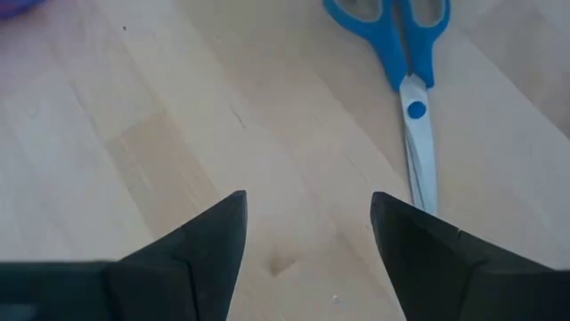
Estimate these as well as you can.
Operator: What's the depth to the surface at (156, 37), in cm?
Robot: 20.2
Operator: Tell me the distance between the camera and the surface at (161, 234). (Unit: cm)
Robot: 17.4
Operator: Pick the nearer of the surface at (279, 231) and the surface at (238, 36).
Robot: surface at (279, 231)
